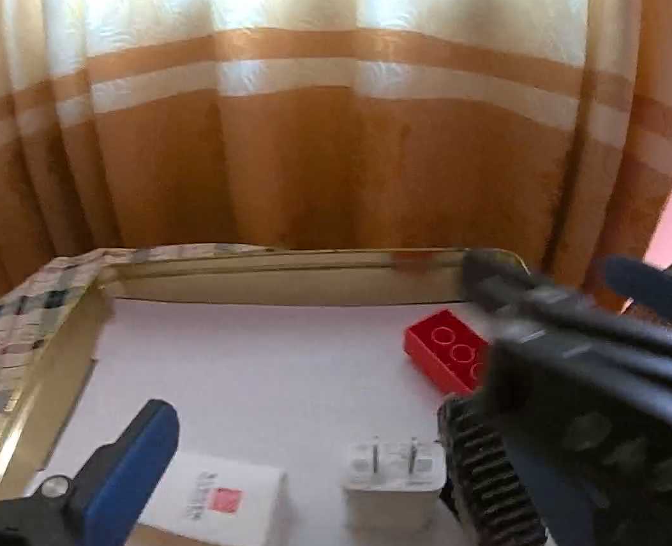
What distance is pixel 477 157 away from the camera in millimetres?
420

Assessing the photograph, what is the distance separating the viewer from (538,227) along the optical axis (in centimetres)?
37.9

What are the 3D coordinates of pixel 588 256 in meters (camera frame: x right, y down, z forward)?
(0.263, -0.020, 0.347)

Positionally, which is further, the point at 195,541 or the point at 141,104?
the point at 141,104

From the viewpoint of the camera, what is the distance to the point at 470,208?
455 millimetres

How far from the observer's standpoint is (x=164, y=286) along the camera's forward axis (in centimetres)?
25.7

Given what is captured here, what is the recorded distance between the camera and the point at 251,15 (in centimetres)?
29.3

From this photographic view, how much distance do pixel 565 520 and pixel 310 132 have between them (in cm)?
40.5

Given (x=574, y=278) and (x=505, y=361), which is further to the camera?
(x=574, y=278)

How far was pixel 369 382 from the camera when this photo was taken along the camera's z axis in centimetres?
21.6

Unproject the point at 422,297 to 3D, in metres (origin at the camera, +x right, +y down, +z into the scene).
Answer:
(0.058, 0.016, 0.260)

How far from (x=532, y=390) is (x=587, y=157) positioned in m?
0.35

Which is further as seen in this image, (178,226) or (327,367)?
(178,226)

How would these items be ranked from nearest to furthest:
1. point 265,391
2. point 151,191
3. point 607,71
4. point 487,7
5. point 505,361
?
1. point 505,361
2. point 265,391
3. point 607,71
4. point 487,7
5. point 151,191

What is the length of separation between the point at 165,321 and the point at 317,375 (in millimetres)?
116

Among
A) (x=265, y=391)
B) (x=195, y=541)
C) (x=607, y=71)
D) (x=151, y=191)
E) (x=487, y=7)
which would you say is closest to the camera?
(x=195, y=541)

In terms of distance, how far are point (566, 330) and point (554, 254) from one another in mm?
372

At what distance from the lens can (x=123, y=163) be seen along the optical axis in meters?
0.39

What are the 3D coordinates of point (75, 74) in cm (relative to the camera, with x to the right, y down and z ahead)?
(-30.4, -23.7, 34.0)

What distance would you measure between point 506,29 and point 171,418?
17.67 inches

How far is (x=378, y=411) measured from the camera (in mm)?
199

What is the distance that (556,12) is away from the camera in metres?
0.26

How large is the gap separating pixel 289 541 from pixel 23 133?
0.56 meters
